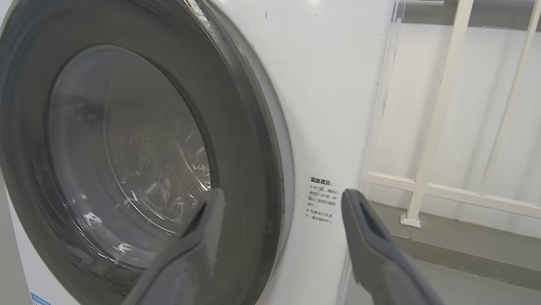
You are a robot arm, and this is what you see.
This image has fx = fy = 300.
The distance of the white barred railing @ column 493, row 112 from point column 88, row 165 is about 52.4 inches.
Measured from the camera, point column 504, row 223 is 47.2 inches away.
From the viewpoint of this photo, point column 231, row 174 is 12.1 inches away.
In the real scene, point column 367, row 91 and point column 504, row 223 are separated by 52.0 inches, point to point.
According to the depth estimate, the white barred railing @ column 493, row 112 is 44.8 inches from the camera.
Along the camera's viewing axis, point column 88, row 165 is 19.7 inches out.
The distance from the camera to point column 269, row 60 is 11.9 inches.
